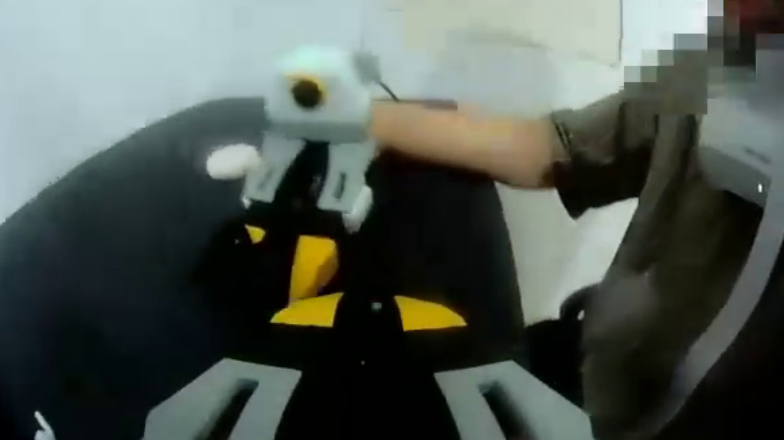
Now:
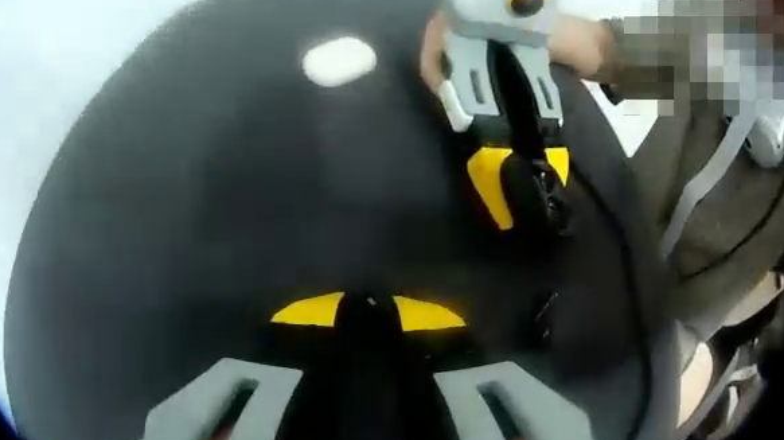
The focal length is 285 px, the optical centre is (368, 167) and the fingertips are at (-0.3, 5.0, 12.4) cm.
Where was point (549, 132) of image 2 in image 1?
[331, 224]
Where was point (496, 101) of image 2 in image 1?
[277, 190]
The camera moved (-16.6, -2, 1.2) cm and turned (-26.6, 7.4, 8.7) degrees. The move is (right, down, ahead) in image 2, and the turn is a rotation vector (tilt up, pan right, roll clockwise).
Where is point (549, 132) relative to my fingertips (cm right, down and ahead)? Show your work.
Same point in image 1: (331, 224)
Lens distortion: too large to triangulate
Estimated depth ≈ 15.6 cm
Right of the camera ≈ 11.6 cm
Down from the camera ≈ -2.2 cm
Offset = (right, down, depth) - fingertips = (11.6, -2.2, 15.6) - (-0.3, 5.0, 12.4) = (11.9, -7.2, 3.2) cm
Would closing now pinch that exact spot? no
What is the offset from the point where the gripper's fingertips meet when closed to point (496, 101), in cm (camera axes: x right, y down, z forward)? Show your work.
Same point in image 1: (277, 190)
Lens distortion: small
With the camera's turn undone = (277, 190) rotated by (26.6, -7.4, -8.7) degrees = (221, 69)
Parallax in x = 221 - 496 = -275 px
Pixels from centre = 221 - 368 = -147 px
Depth = (focal length * move right - pixels from centre * move ahead) / parallax = (285 * (-16.6) - (-147) * 1.2) / (-275) = (-4731 - (-176.4)) / (-275) = -4554.6 / (-275) = 16.6 cm
Right of the camera ≈ 8.2 cm
Down from the camera ≈ -4.2 cm
Offset = (right, down, depth) - fingertips = (8.2, -4.2, 16.6) - (-0.3, 5.0, 12.4) = (8.5, -9.2, 4.2) cm
Would closing now pinch that exact spot? no
